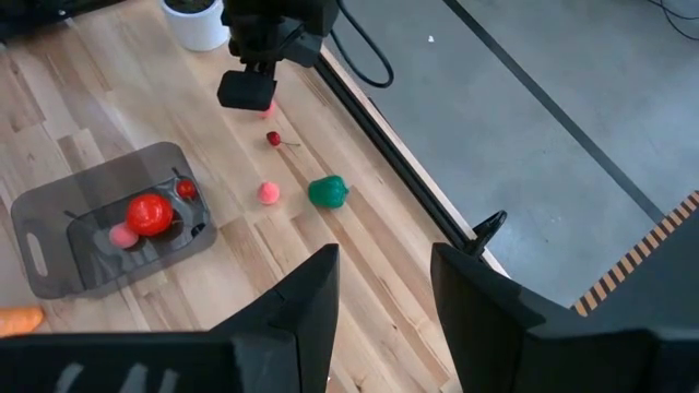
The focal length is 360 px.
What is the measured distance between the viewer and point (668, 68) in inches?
80.36

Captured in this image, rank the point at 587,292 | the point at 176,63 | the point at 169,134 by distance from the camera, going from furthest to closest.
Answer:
the point at 587,292 > the point at 176,63 > the point at 169,134

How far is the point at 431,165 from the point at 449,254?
154.9 centimetres

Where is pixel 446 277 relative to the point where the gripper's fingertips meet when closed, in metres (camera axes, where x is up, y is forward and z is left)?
(-0.002, -0.019, -0.012)

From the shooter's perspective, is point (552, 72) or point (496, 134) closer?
point (496, 134)

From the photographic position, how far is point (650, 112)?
1893 millimetres

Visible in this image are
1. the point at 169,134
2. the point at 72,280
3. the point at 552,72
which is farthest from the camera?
the point at 552,72

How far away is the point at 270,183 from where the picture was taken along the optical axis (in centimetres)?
51.9

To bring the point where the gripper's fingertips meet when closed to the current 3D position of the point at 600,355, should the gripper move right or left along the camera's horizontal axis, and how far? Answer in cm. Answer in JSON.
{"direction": "right", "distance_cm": 1.9}

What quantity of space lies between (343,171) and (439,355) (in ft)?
0.99

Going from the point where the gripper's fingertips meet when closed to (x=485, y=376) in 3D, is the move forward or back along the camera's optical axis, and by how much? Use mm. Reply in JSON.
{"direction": "back", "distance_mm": 37}

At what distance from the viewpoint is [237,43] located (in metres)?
0.43

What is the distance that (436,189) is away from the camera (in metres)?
0.56

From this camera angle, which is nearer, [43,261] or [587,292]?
[43,261]

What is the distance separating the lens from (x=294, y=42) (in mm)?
434

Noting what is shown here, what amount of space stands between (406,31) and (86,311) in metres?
1.90

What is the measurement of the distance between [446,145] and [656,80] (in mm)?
1402

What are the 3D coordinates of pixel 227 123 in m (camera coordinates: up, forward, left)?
(0.120, 0.573, 0.209)

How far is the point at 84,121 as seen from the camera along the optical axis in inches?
21.34

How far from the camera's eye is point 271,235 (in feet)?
1.69

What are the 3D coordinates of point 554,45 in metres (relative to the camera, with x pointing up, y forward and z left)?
(0.872, 2.007, -1.130)

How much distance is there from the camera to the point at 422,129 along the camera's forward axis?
1.67 meters

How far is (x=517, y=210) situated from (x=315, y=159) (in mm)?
1272

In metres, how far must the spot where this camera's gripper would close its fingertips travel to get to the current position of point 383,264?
0.42

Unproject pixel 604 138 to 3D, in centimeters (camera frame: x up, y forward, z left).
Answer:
(30.4, 178.9, -126.4)

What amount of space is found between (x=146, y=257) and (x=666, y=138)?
2381 mm

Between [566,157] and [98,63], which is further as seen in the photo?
[566,157]
